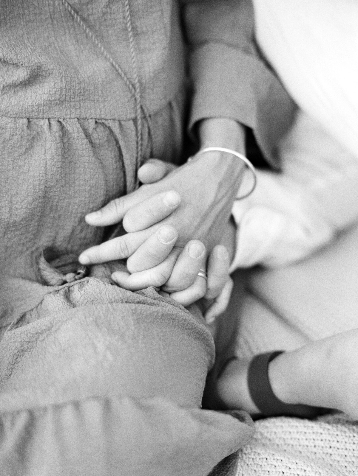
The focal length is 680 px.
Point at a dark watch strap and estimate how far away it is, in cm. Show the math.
Pixel: (268, 395)
Opposite edges: (249, 365), (306, 418)
Apparent size = √((306 − 249)² + (418 − 365)²) = 78 px
Physical size ≈ 7.3 cm
Distance from the camera = focal length × physical size ÷ apparent size = 680 × 7.3 ÷ 78 = 63.6 cm
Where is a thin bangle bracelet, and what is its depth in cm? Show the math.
Pixel: (240, 157)
Opposite edges: (206, 147), (255, 184)
Apparent size = √((255 − 206)² + (184 − 147)²) = 61 px
Physical size ≈ 6.3 cm
Distance from the camera = focal length × physical size ÷ apparent size = 680 × 6.3 ÷ 61 = 70.2 cm
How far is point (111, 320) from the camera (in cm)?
56.0
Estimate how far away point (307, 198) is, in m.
0.742
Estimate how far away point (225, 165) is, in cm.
68.3
